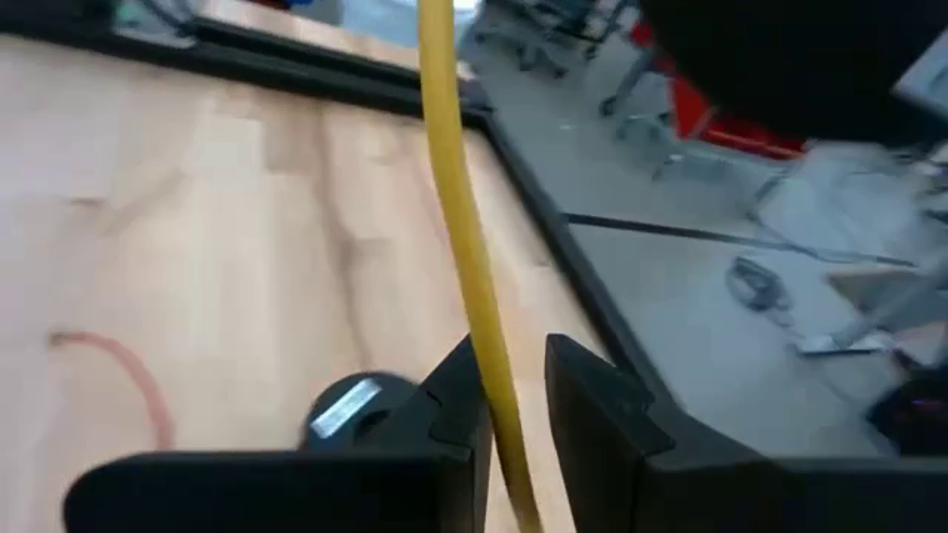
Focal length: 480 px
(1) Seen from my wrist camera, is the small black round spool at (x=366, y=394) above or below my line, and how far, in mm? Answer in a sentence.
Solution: According to the wrist camera, the small black round spool at (x=366, y=394) sits relative to the claw's center line at 76 millimetres down.
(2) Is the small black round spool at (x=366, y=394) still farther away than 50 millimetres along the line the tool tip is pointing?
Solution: yes
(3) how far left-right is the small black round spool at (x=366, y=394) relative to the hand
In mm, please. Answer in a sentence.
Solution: The lateral offset of the small black round spool at (x=366, y=394) from the gripper fingertips is 61 millimetres to the left.
